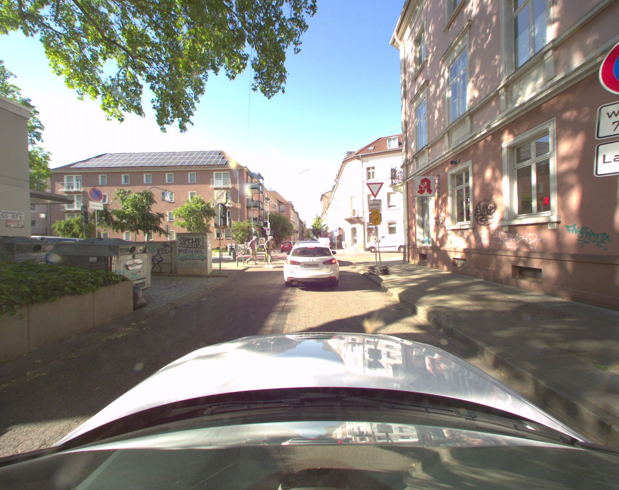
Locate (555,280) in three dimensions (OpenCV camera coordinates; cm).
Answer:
(506, 71, 489)

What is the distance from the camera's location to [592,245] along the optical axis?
4259 mm

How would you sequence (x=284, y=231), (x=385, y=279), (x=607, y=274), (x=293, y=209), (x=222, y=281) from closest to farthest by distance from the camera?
(x=607, y=274) → (x=385, y=279) → (x=222, y=281) → (x=284, y=231) → (x=293, y=209)

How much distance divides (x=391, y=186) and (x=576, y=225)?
945 centimetres

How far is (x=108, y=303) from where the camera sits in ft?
15.9

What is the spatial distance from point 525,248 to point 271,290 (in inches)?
267

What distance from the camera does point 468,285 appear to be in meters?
6.32

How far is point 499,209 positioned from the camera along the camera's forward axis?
6.31 meters

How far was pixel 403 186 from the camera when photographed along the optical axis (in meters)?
12.7

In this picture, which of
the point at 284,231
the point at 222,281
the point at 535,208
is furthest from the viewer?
the point at 284,231

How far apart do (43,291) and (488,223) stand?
974 centimetres

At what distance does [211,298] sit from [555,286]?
809 cm

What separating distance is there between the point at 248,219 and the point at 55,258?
2837 centimetres

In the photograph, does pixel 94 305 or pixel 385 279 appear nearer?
pixel 94 305

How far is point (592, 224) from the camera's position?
4.24m

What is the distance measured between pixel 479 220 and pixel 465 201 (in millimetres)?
1221

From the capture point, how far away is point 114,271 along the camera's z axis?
5.33 meters

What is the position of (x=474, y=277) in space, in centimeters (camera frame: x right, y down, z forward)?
(501, 96, 722)

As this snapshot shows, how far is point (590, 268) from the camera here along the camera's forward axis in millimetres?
4222

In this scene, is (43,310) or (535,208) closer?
(43,310)

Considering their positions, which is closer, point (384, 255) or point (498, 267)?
point (498, 267)

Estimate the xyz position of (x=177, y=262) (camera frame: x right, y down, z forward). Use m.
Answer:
(-5.94, 0.78, 10.88)

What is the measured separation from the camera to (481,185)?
275 inches
